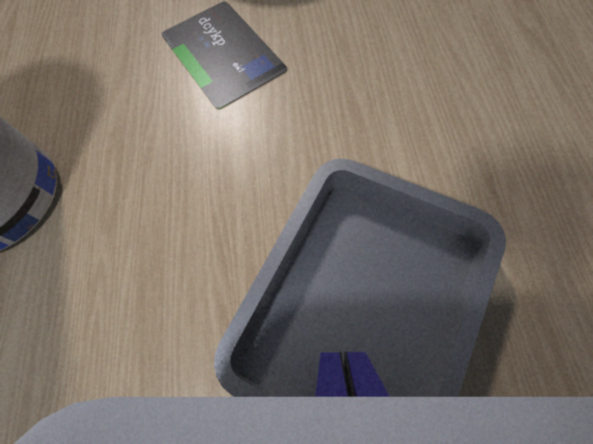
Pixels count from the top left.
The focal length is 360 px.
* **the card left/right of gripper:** Left
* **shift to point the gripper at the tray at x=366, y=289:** Right 0.6 inches, up 0.6 inches
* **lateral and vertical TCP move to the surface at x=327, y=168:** Left 0.2 inches, up 2.8 inches
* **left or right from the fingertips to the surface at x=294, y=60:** Left
